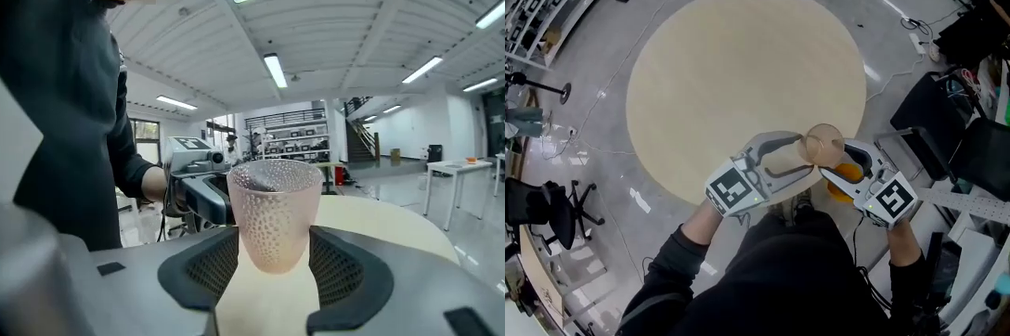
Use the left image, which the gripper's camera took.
Edge to edge, the cup at (273, 210) spans 0.062 meters.
